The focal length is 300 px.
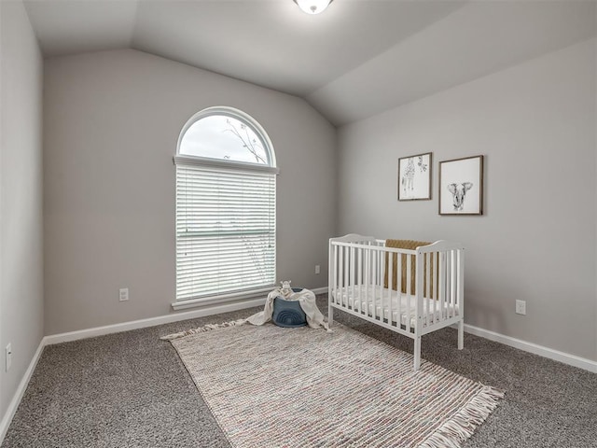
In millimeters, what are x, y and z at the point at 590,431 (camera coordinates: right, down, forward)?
(1393, 992, 1440)

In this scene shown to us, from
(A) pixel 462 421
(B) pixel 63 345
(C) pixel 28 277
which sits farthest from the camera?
(B) pixel 63 345

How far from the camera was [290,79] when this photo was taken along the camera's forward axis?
325 centimetres

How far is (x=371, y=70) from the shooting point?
9.61ft

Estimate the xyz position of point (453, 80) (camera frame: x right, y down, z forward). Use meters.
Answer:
(1.39, -1.28, 2.69)

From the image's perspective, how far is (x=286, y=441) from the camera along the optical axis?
54.1 inches

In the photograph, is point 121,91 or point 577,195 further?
point 121,91

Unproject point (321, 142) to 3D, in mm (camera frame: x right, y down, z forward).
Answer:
(297, -1060, 3916)

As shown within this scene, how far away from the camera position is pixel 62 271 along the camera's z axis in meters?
2.43

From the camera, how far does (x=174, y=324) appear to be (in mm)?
2850

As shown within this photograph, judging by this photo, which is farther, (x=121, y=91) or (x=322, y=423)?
(x=121, y=91)

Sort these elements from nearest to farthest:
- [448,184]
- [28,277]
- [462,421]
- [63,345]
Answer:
[462,421] < [28,277] < [63,345] < [448,184]

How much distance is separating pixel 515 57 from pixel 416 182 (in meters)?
1.23

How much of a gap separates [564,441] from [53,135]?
146 inches

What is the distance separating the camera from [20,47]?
173cm

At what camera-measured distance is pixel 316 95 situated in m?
3.60

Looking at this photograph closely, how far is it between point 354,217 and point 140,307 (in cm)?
254

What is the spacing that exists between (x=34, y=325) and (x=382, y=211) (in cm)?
323

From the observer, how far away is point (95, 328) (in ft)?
8.40

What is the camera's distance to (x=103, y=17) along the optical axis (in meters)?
2.09

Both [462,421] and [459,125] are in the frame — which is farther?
[459,125]

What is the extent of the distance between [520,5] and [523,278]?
1913 millimetres

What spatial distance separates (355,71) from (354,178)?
1247 millimetres
